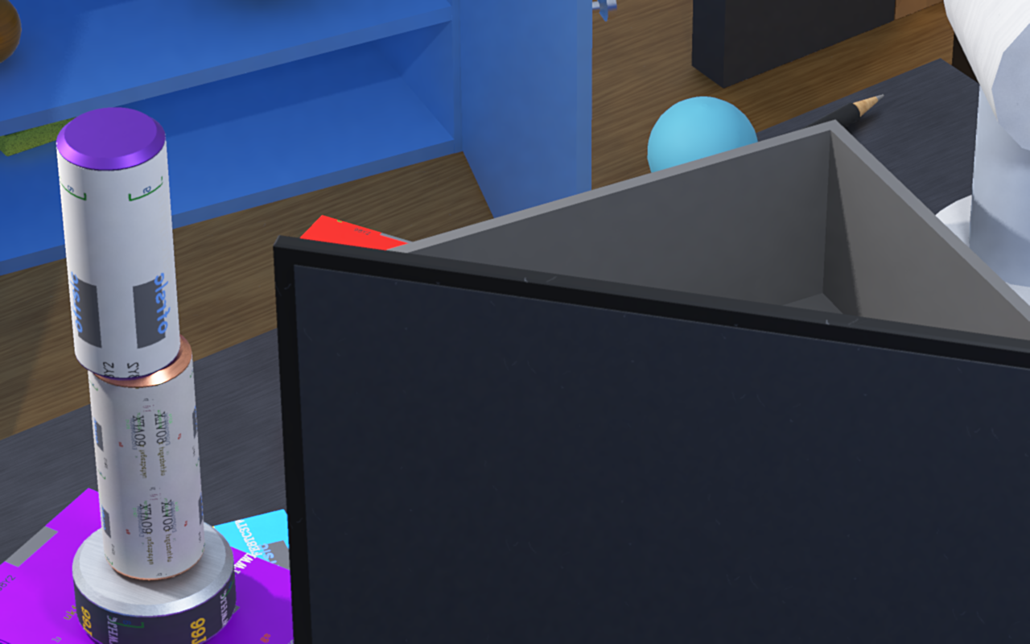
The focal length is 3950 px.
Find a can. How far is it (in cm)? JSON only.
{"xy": [149, 470], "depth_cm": 201.9}
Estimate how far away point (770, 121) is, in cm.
413.8
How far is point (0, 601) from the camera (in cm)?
210.8
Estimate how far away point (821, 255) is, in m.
2.356
